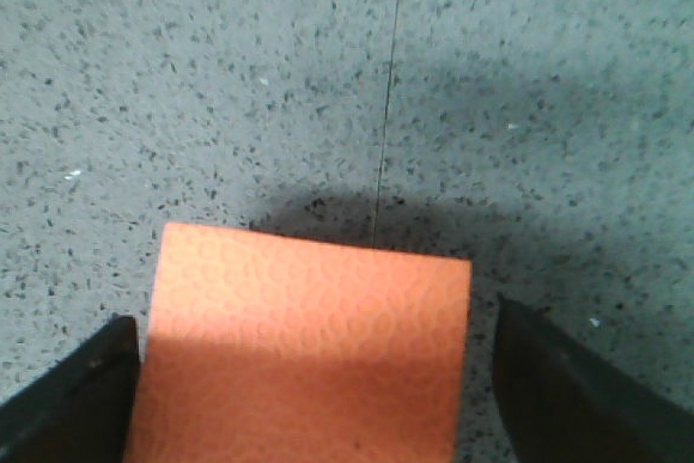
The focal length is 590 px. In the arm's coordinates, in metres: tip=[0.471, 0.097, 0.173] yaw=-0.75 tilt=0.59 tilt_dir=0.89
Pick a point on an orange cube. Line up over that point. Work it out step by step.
Orange cube: at (302, 364)
Going straight down, the gripper lands at: (322, 353)
Gap right in the picture ≈ -0.004 m
Gap up in the picture ≈ -0.001 m
Picture right, in the arm's axes = (cos(yaw), sin(yaw)) = (cos(-0.75), sin(-0.75)) = (0.732, -0.682)
Picture up, in the arm's axes = (-sin(yaw), cos(yaw)) = (0.682, 0.732)
Move = gap right * picture right + gap up * picture up = -0.004 * (0.732, -0.682) + (-0.001) * (0.682, 0.732) = (-0.004, 0.002) m
New position = tip + move = (0.471, 0.097) + (-0.004, 0.002) = (0.467, 0.099) m
Distance to move = sqrt((-0.004)^2 + 0.002^2) = 0.004 m
Lined up to begin with (within 0.02 m)? 0.004 < 0.02, so yes
